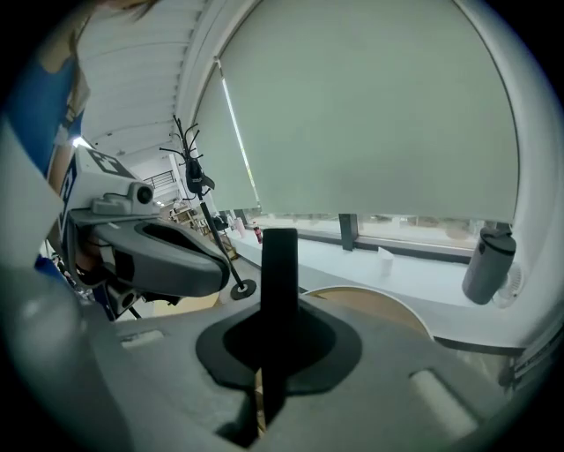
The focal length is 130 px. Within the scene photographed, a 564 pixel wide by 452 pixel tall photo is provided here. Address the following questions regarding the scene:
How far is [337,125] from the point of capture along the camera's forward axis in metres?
0.564

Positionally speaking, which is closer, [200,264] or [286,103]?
[200,264]

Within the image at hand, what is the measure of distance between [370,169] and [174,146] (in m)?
4.774

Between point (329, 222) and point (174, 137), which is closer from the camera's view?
point (329, 222)

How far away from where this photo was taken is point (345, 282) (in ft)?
2.207

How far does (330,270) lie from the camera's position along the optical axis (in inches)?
30.25

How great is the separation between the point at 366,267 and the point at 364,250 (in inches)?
6.96

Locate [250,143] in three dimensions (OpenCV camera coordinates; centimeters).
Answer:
(-29.2, -75.9, 109.3)

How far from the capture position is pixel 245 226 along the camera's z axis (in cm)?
218.4

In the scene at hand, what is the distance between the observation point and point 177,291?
2.81 inches

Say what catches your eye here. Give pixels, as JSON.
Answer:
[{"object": "window ledge", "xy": [397, 269]}]

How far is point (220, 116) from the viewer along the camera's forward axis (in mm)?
1252

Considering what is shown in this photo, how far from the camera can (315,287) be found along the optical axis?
913mm

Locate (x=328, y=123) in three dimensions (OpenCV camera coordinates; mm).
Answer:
(246, -550, 587)

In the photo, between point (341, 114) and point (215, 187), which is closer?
point (341, 114)

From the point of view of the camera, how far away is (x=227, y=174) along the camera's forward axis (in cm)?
166.9

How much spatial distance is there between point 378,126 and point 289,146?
559 mm

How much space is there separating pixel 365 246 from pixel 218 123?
2.051 metres
